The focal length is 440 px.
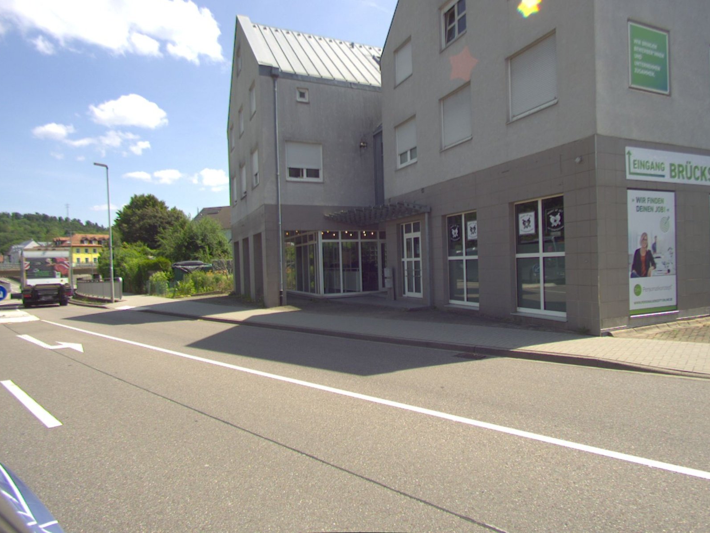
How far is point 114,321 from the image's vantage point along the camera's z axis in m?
16.4

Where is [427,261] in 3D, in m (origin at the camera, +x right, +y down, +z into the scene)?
(2.17, -0.15, 13.29)

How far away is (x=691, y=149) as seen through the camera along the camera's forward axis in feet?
30.6

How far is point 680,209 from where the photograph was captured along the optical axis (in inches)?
359

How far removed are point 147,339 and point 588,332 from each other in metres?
9.95

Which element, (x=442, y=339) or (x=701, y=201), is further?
(x=701, y=201)

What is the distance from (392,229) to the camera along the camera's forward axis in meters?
15.6

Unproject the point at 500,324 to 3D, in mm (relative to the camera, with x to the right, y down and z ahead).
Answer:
(3390, 1294, 10226)

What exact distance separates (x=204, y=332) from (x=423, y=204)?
730 centimetres

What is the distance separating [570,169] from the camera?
8.61 m

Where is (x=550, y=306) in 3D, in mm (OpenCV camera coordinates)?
(4191, 837, 9428)

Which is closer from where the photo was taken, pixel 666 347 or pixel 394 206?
pixel 666 347

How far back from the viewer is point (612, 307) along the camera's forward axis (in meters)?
8.22

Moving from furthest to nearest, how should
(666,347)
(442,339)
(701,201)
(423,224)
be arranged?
1. (423,224)
2. (701,201)
3. (442,339)
4. (666,347)

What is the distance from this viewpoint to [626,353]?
22.0ft

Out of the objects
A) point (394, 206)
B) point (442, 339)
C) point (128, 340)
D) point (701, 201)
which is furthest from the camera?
point (394, 206)

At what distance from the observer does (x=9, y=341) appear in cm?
1131

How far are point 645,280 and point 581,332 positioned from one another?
5.46ft

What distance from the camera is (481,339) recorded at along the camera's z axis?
8467mm

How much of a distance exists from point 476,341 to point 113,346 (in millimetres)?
7851

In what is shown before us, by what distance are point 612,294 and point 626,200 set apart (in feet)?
5.79

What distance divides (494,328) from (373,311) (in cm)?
509

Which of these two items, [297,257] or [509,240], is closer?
[509,240]
